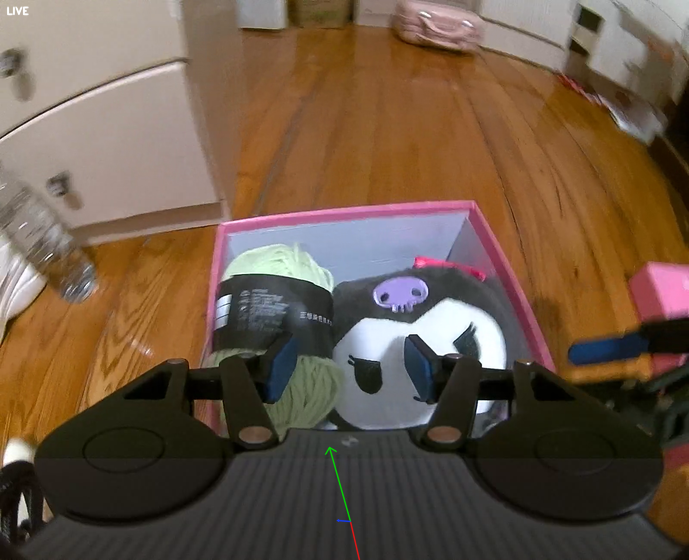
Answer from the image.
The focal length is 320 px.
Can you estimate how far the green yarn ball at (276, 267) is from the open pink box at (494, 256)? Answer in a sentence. It's about 15.7 cm.
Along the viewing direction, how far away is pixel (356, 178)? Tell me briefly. Looks like 42.1 cm.
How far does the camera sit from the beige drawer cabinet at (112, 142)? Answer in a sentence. That's 21.8 cm.
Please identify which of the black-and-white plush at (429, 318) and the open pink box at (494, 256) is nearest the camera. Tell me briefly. The black-and-white plush, by the look of it.
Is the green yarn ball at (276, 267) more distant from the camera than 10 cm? Yes
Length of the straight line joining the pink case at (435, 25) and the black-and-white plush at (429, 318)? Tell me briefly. Around 96.5 cm.
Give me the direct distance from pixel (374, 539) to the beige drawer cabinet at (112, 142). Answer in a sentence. It's about 32.4 cm.
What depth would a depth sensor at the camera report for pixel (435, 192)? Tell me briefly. Somewhere near 41.2 cm.
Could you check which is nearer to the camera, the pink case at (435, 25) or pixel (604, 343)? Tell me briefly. Closer: pixel (604, 343)
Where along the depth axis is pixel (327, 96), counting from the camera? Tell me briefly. Somewhere near 57.0 cm.
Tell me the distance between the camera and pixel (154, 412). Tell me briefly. 6.0 cm from the camera.
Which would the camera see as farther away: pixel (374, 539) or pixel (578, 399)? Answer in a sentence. It's pixel (578, 399).
